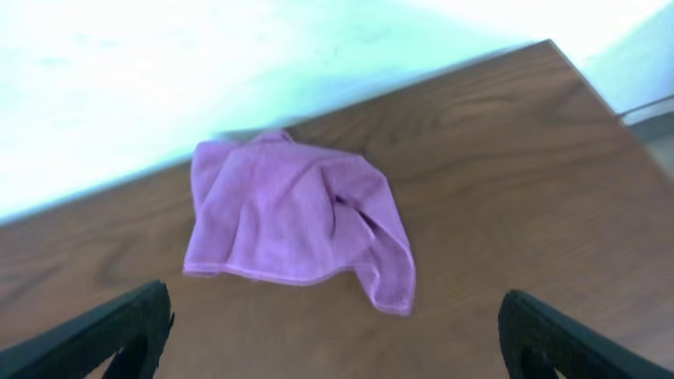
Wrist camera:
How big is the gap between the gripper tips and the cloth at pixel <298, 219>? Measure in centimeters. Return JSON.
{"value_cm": 22.9}
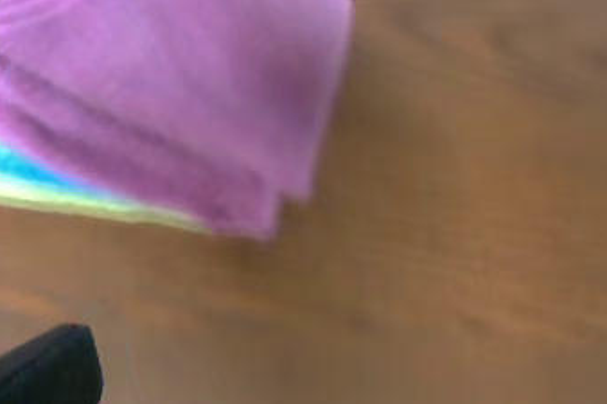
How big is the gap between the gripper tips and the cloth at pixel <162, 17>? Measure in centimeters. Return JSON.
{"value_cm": 21.0}
